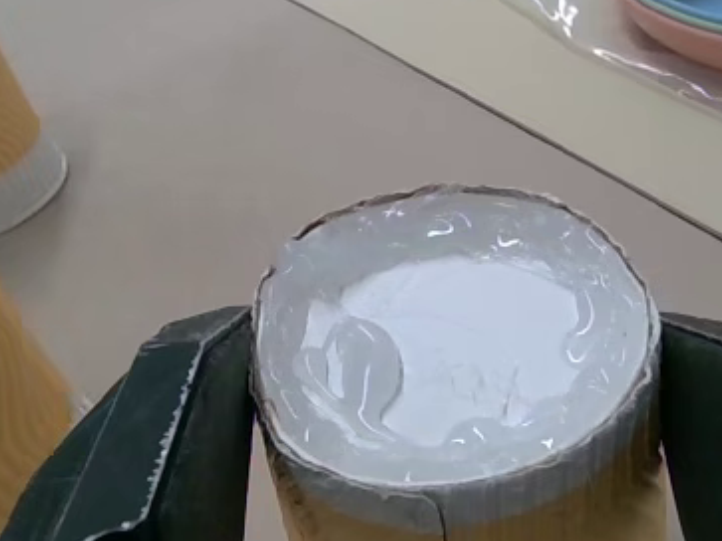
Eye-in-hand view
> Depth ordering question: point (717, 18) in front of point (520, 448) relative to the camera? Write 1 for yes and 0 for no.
0
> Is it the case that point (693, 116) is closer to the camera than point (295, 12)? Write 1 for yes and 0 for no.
1
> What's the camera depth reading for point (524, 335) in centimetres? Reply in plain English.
Depth: 9.7 centimetres.
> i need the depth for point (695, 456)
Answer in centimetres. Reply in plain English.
The camera is 8.9 centimetres from point (695, 456).
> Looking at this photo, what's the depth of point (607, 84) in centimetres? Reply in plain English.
Roughly 31.6 centimetres from the viewpoint.
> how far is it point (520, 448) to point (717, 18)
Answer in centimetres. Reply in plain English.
approx 26.2 centimetres
